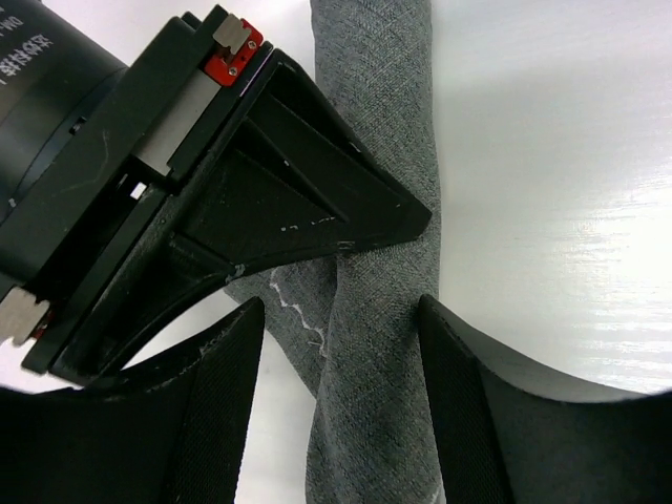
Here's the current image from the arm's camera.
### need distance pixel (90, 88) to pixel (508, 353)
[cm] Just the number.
11.5

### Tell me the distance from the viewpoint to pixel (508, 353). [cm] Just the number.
9.5

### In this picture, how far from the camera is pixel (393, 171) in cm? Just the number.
15.8

